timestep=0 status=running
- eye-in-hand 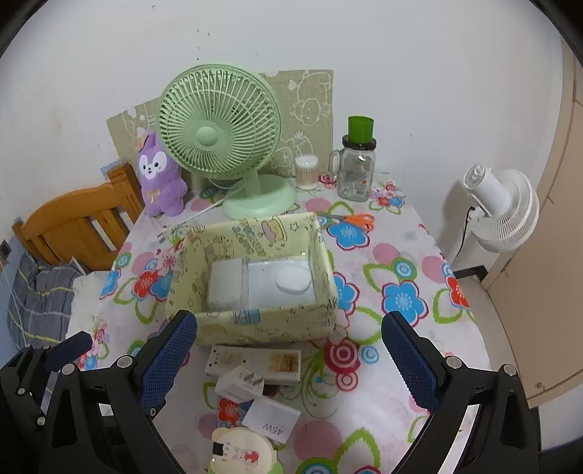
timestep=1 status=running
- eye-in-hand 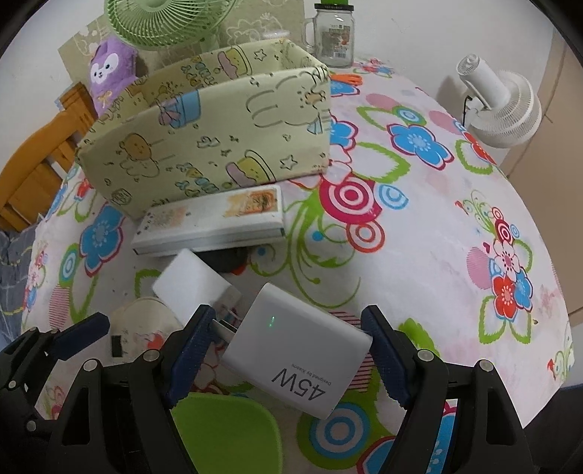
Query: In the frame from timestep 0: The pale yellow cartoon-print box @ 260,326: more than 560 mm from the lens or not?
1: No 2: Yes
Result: 1
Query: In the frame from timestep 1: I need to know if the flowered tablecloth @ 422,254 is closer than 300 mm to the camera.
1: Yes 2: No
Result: 1
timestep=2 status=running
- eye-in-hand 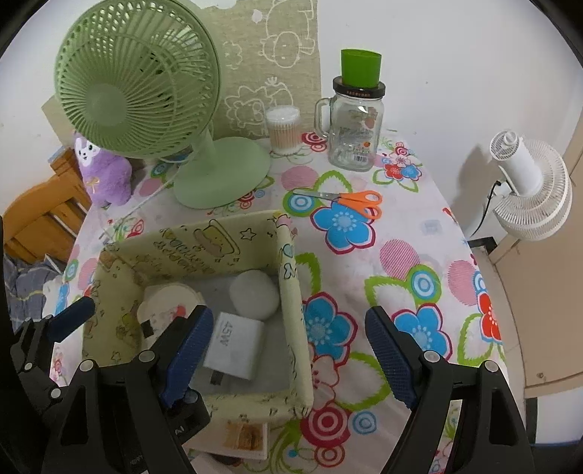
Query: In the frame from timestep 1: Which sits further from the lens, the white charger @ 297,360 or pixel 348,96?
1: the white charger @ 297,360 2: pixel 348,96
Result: 2
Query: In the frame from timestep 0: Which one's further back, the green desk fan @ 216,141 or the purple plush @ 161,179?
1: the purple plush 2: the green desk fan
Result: 1
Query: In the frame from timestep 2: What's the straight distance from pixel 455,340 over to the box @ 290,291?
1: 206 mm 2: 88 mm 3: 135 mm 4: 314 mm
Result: 1
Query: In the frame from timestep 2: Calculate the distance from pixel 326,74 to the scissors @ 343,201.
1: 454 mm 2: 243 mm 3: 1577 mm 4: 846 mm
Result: 2
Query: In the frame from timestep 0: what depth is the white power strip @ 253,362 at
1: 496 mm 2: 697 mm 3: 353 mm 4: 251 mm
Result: 4
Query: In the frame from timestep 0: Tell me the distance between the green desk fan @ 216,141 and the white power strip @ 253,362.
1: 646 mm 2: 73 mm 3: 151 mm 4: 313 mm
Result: 4
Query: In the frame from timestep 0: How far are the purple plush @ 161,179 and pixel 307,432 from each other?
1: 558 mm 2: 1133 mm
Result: 1
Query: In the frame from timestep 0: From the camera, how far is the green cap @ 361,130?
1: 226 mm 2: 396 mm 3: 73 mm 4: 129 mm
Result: 2
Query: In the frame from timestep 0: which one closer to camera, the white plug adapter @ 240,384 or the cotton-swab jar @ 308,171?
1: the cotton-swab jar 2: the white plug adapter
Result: 2
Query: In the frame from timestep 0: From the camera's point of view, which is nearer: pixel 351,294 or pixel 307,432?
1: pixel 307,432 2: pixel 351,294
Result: 1
